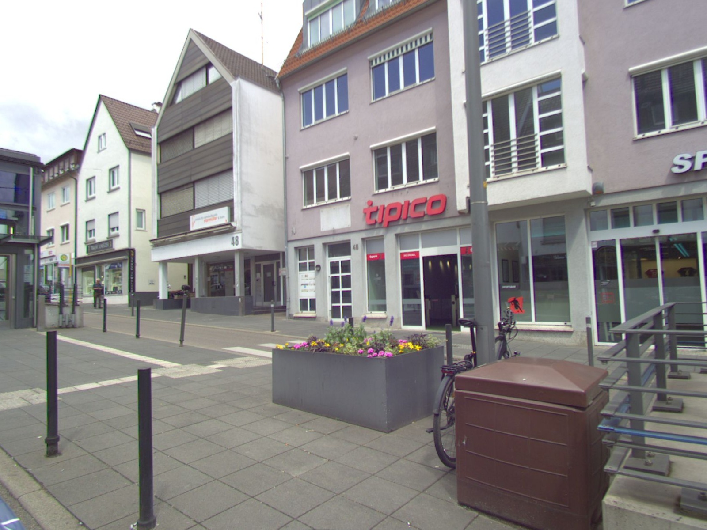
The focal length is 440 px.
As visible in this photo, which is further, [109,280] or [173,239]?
[109,280]

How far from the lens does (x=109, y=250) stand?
26.6m

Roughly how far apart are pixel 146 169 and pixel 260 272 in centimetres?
1098

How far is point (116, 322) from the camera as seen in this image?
16.8 metres

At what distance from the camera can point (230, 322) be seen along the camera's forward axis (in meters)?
16.4

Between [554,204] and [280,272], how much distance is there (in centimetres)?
1305

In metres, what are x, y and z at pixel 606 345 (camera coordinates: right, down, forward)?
(5.95, 1.86, 10.86)

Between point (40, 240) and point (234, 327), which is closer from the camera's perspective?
point (40, 240)

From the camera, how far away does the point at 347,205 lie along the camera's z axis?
15.3 meters

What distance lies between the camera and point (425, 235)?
13.6 meters

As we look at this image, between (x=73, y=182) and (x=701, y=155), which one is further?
(x=73, y=182)

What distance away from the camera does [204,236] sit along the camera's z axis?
67.6 feet

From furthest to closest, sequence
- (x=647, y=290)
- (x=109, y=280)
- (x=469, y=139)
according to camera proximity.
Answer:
(x=109, y=280)
(x=647, y=290)
(x=469, y=139)

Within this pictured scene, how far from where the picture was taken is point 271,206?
66.6ft

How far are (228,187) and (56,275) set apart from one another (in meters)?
21.3

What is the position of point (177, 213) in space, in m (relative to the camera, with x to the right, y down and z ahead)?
(-9.24, -2.65, 22.50)

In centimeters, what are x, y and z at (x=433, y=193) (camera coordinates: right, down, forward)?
(235, -207, 1324)

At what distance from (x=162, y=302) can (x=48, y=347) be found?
46.6ft

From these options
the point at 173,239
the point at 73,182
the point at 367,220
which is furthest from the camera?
the point at 73,182

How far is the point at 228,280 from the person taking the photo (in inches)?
933

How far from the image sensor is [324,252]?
16053mm

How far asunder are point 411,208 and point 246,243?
8.41 metres

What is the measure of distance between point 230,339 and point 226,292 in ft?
41.3
